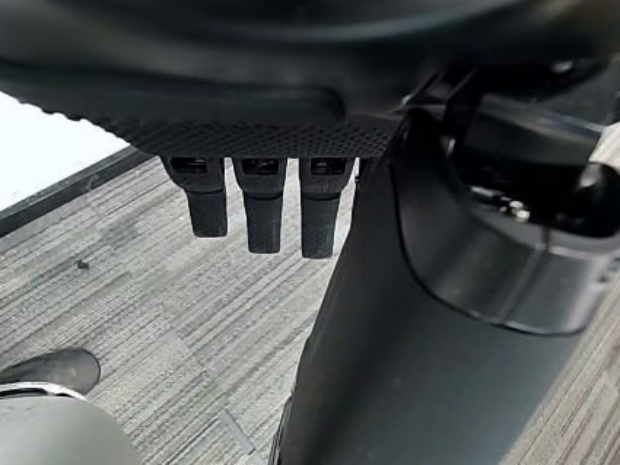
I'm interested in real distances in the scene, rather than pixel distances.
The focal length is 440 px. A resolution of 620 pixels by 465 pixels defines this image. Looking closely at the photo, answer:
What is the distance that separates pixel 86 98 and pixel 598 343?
45.07 inches

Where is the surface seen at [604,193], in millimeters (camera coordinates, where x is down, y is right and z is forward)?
(-5, 40, 60)

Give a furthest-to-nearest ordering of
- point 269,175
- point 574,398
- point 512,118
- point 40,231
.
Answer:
point 574,398
point 40,231
point 269,175
point 512,118

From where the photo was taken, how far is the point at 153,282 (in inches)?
23.36

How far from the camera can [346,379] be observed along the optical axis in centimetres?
6.7

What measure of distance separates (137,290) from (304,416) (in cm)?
55.7

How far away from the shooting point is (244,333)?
0.637 meters

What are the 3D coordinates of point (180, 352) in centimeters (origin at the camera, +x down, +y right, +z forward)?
(16.2, -17.6, 59.6)

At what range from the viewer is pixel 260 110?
0.198ft

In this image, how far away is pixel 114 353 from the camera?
22.08 inches

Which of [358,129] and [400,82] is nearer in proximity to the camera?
[400,82]

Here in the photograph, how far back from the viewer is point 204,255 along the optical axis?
0.628 meters

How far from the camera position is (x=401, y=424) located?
6.4 cm

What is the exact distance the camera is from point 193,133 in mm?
79

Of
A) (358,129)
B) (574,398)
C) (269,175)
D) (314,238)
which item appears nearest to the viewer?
(358,129)

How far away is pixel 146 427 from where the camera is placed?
0.566 metres

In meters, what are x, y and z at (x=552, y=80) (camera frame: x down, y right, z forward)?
(-0.018, 0.029, 0.054)

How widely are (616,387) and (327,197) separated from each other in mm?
1114

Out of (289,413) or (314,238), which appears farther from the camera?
(314,238)

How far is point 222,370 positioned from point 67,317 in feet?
0.694

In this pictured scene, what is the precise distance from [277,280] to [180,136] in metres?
0.597

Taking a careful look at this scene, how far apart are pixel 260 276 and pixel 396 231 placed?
61.1 centimetres

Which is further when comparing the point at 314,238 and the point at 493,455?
the point at 314,238
